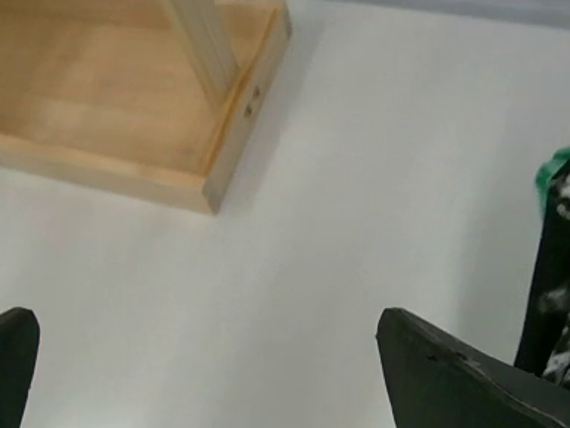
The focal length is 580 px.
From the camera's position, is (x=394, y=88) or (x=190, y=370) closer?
(x=190, y=370)

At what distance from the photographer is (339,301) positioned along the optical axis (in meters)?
0.509

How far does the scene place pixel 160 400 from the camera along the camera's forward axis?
0.489 meters

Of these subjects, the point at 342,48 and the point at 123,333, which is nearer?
the point at 123,333

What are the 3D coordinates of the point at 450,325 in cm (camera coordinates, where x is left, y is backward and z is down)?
(-13.4, -48.6, 9.1)

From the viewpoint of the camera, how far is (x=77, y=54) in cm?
70.5

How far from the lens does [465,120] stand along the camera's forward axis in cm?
57.7

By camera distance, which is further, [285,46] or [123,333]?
[285,46]

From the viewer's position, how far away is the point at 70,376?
0.510 m

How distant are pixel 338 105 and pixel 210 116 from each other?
13.4cm

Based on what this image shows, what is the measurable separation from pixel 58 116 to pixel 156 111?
12.4 cm

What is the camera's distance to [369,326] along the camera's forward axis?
49.4 cm

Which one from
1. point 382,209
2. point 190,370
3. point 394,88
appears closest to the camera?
point 190,370

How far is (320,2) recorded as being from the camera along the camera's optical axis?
2.241 feet

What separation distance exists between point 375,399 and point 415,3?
433 mm

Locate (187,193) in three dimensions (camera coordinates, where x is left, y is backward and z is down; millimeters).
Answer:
(92, -539, -19)

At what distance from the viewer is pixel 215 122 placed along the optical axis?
557 millimetres

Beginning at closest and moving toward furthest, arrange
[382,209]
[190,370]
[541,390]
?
[541,390], [190,370], [382,209]

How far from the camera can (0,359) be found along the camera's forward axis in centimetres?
11.7

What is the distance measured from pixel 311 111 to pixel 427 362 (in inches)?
20.02

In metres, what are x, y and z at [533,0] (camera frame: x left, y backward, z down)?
(-0.252, -0.631, -0.217)

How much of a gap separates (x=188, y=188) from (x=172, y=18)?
0.486ft

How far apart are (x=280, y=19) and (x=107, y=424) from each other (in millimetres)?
438
